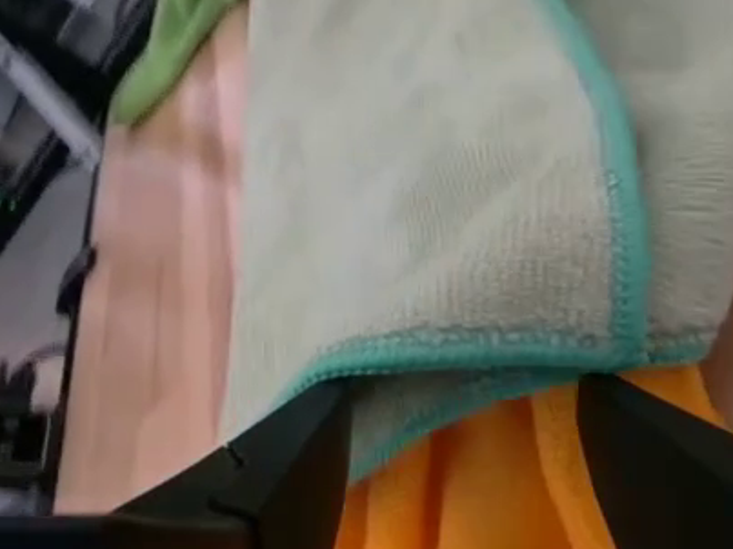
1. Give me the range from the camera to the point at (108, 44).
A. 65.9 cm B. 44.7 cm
A
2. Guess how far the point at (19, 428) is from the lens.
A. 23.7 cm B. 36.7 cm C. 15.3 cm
B
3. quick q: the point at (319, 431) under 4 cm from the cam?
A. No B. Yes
A
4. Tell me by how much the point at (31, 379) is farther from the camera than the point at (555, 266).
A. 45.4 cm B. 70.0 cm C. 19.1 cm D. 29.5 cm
D
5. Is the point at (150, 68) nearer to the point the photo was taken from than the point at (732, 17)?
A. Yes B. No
B
